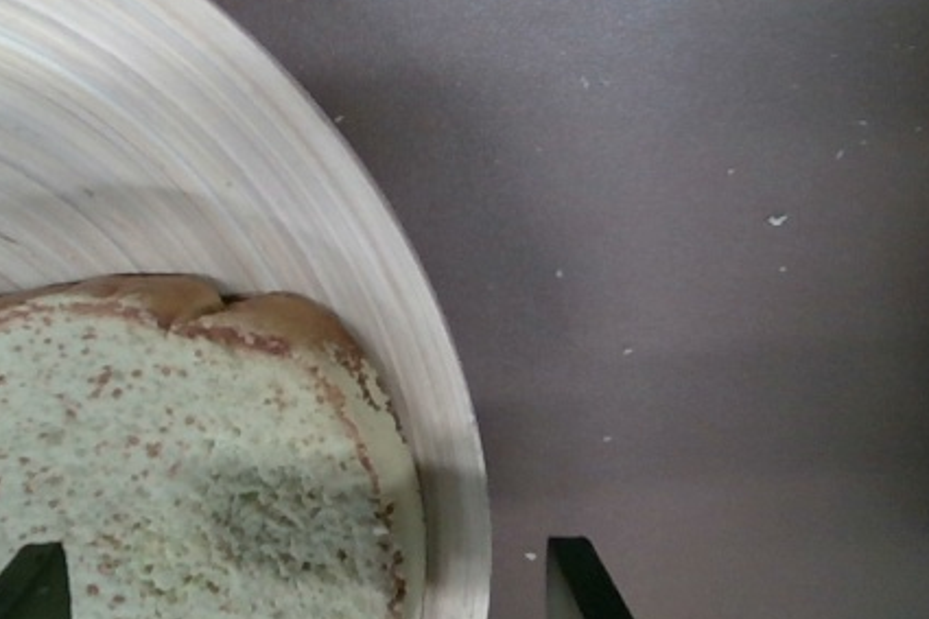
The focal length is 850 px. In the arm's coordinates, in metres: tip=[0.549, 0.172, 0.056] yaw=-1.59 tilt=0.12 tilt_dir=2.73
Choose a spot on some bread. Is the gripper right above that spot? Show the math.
Bread: at (210, 449)
Spot straight below the gripper: (313, 523)
Gap right in the picture ≈ -0.022 m
Gap up in the picture ≈ 0.015 m
Picture right, in the arm's axes = (cos(yaw), sin(yaw)) = (cos(-1.59), sin(-1.59)) = (-0.019, -1.000)
Picture up, in the arm's axes = (-sin(yaw), cos(yaw)) = (1.000, -0.019)
Move = gap right × picture right + gap up × picture up = -0.022 × (-0.019, -1.000) + 0.015 × (1.000, -0.019) = (0.015, 0.022) m
Goal = tip + move = (0.549, 0.172) + (0.015, 0.022) = (0.564, 0.194) m
Length of the move = √(0.015² + 0.022²) = 0.027 m
Lined up (within 0.02 m)? 0.027 ≥ 0.02, so no
